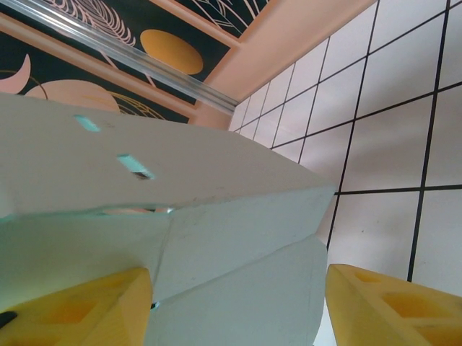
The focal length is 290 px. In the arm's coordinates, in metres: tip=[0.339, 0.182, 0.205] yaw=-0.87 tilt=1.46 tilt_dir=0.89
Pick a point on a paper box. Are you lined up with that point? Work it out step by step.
Paper box: pixel (180, 181)
Where the gripper would land if it went straight down: (237, 281)
Offset right in the picture ≈ 0.002 m
Offset up in the picture ≈ 0.032 m
Picture right, in the arm's axes = (cos(yaw), sin(yaw)) = (cos(-0.87), sin(-0.87)) = (0.645, -0.764)
Picture up, in the arm's axes = (-sin(yaw), cos(yaw)) = (0.764, 0.645)
Move = offset right × picture right + offset up × picture up = 0.002 × (0.645, -0.764) + 0.032 × (0.764, 0.645) = (0.026, 0.019) m
Target = tip + move = (0.339, 0.182) + (0.026, 0.019) = (0.365, 0.201) m
Distance to move = √(0.026² + 0.019²) = 0.032 m
Lined up (within 0.02 m)? 0.032 ≥ 0.02, so no
